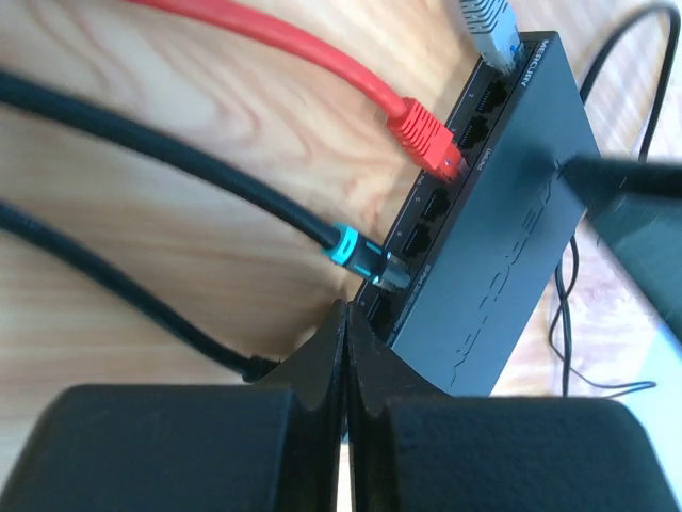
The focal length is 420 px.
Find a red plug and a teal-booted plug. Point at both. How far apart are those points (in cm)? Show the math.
Red plug: at (424, 138), depth ≈ 12.8 cm
Teal-booted plug: at (356, 253), depth ≈ 12.4 cm
Difference across the image ≈ 4.1 cm
Depth difference = 12.8 - 12.4 = 0.4 cm
Straight-line distance = sqrt(difference across the image^2 + depth difference^2) = sqrt(4.1^2 + 0.4^2) = 4.1 cm
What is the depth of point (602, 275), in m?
0.36
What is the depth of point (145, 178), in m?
0.10
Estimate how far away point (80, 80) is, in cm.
8.1
